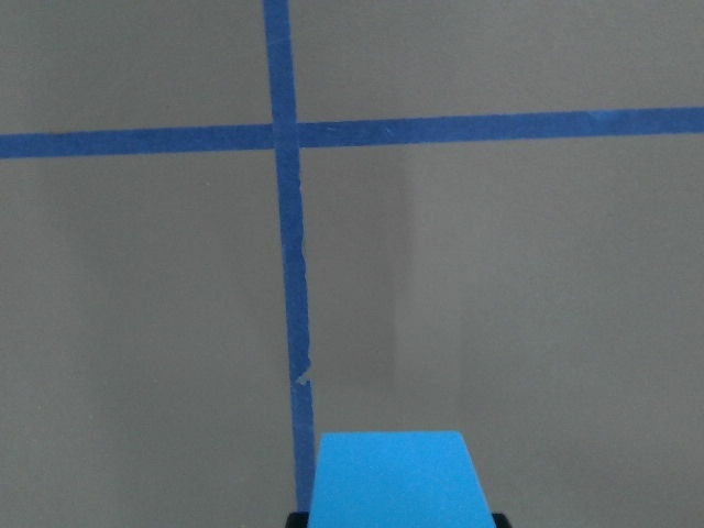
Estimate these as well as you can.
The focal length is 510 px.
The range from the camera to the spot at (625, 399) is 222 mm.
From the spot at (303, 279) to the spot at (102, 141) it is 101 mm.
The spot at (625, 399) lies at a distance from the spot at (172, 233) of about 210 mm.
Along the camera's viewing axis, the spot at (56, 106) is 208 mm out.
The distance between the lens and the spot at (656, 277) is 212 mm.
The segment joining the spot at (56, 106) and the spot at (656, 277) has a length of 258 mm.
